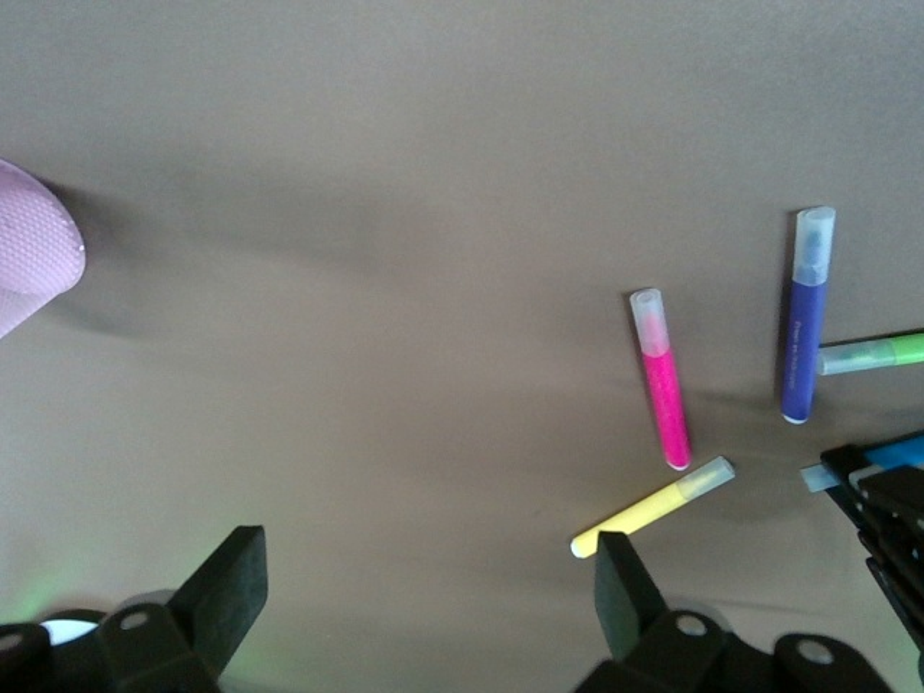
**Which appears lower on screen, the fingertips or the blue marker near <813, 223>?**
The fingertips

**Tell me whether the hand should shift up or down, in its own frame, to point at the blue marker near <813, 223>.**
Up

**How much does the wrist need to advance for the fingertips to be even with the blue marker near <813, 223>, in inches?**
4.1 in

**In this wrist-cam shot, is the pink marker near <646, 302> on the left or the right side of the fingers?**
Right

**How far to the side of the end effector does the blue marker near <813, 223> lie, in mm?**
172 mm to the right

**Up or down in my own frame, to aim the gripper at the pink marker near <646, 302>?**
Up

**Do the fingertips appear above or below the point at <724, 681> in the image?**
Above

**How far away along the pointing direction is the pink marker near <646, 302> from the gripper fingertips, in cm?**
13.4 cm

